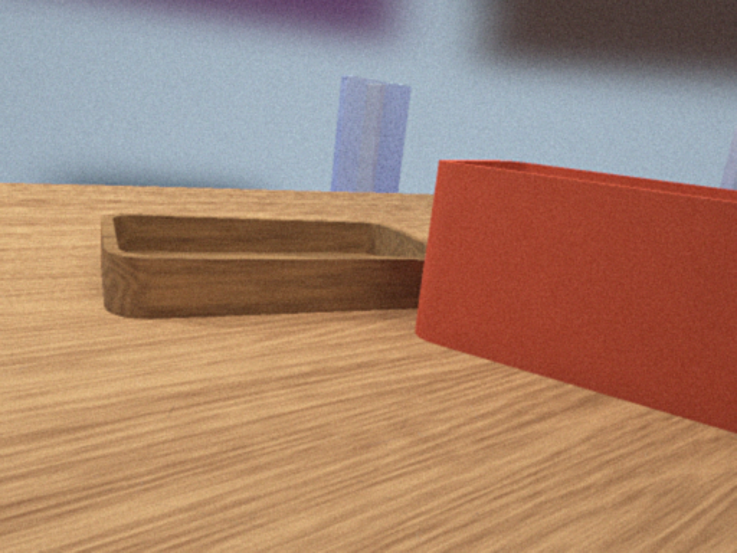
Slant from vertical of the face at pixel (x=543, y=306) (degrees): 0°
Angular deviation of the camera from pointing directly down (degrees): 75°
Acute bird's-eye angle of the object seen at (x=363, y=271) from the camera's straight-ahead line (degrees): 63°
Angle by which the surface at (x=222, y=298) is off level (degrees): 90°
